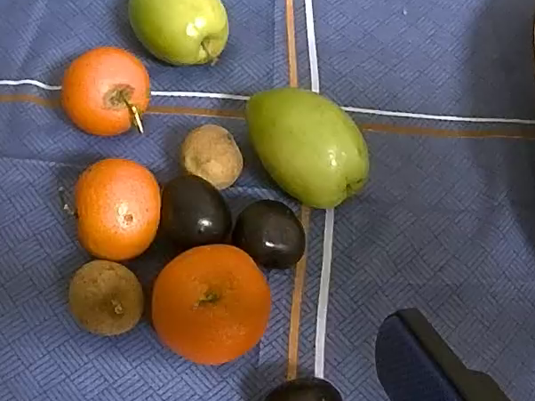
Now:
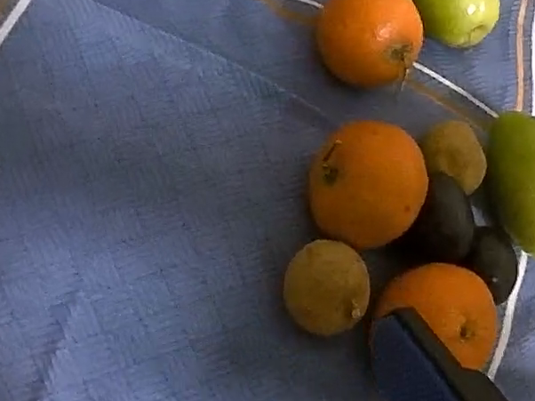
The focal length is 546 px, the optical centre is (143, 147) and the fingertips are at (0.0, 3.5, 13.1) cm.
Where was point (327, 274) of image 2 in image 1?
[82, 286]
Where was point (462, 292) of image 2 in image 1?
[199, 265]
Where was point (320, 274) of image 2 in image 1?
[78, 288]
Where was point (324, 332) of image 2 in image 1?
[110, 333]
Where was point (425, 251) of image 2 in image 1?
[183, 243]
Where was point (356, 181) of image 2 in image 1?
[88, 212]
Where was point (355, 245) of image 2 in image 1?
[113, 259]
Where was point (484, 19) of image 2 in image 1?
[208, 30]
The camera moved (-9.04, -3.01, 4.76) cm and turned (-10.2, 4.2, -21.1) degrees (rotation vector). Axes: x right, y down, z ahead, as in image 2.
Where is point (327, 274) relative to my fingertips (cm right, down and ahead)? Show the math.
Same point in image 1: (82, 286)
Lens distortion: significant, but it mostly cancels in the depth
Without the rotation = (82, 286) rotated by (10.2, -4.2, 21.1) degrees = (16, 151)
Parallax in x = 16 − 327 = -311 px
Pixels from centre = 16 − 143 = -127 px
Depth = (focal length × move right − pixels from centre × move ahead) ÷ parallax = (546 × (-9.04) − (-127) × 4.76) ÷ (-311) = (-4935.84 − (-604.52)) ÷ (-311) = -4331.32 ÷ (-311) = 13.9 cm
Right of the camera ≈ 5.0 cm
Down from the camera ≈ 3.5 cm
From the fingertips = (right, down, depth) − fingertips = (5.0, 3.5, 13.9) − (0.0, 3.5, 13.1) = (5.0, 0.0, 0.8) cm
Between the fingers? no
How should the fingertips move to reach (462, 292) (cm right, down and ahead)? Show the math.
Same point in image 1: (199, 265)
Lens distortion: too large to triangulate
Depth ≈ 12.8 cm
Right of the camera ≈ 8.8 cm
Down from the camera ≈ 4.0 cm
From the fingertips = (right, down, depth) − fingertips = (8.8, 4.0, 12.8) − (0.0, 3.5, 13.1) = (8.8, 0.5, -0.3) cm
Between the fingers? no
